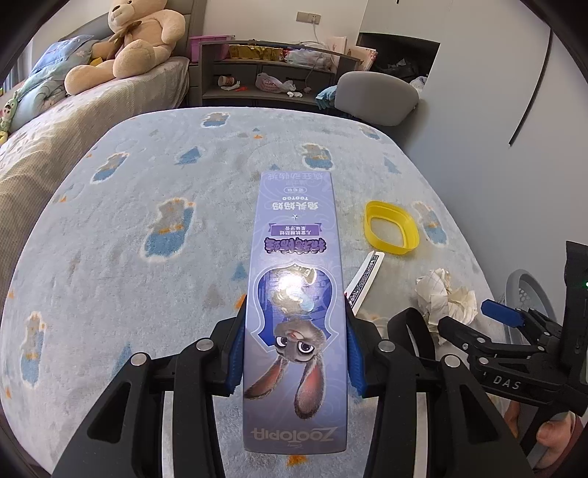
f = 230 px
What distance separates the spot at pixel (x=473, y=154) from the camera? -> Approx. 20.0 inches.
Please estimate how far the spot at pixel (x=473, y=154) lies from the spot at pixel (x=322, y=111). -> Approx. 29.0 inches.
How far into the scene is the spot at pixel (x=322, y=111), counting from the camera? -> Approx. 37.9 inches.
camera distance: the spot at pixel (x=126, y=136) less than the spot at pixel (x=345, y=119)? -> Yes.
What's the difference between how far the spot at pixel (x=456, y=163) is and how far the spot at pixel (x=365, y=238) is from the camera? -> Approx. 13.4 inches.
How far is the spot at pixel (x=186, y=256) from where the picture was taken? -> Approx. 7.6 inches.
